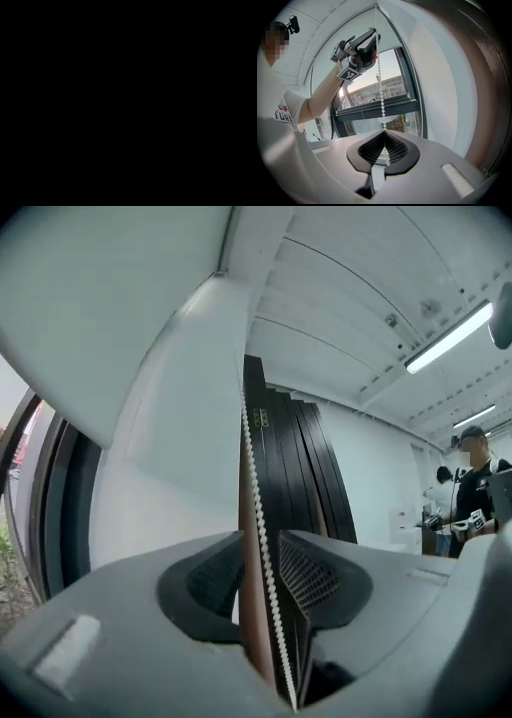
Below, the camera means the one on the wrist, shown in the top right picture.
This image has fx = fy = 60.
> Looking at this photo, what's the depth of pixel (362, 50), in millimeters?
~158 mm
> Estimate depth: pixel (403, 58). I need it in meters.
~0.342 m
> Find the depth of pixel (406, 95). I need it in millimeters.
~389 mm
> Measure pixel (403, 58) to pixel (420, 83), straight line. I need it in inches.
~7.8 in
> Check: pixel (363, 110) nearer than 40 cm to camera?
no
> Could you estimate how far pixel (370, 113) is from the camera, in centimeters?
~47.7 cm
